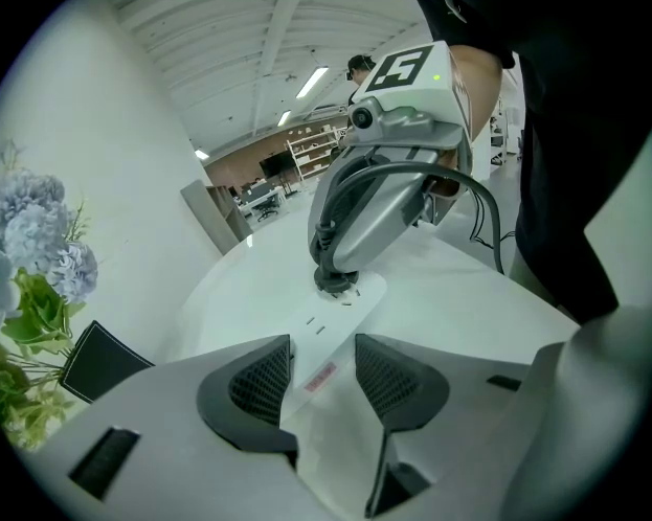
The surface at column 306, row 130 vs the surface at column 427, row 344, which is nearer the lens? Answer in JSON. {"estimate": "surface at column 427, row 344"}
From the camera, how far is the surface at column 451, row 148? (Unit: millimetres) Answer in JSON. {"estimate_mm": 73}
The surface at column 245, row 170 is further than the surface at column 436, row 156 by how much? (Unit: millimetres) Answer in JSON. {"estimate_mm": 4178}
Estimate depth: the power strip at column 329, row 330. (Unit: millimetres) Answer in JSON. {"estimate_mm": 116}
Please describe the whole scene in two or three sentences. A person in dark clothes stands at a white table in a bright indoor workspace, holding a grey and white gripper over a white strip with slots in it. The camera's own gripper fingers, dark with a mesh texture, are in the foreground, and pale blue flowers with green leaves are on the left. Behind the table are shelves, a desk, a chair and another person in a dark cap.
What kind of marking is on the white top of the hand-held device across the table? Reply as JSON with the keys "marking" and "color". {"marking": "square fiducial-style marker", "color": "black and white"}
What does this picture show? It is a wide-angle view from a gripper's camera of a white table where another hand-held gripper is at work, with a person standing beside it.
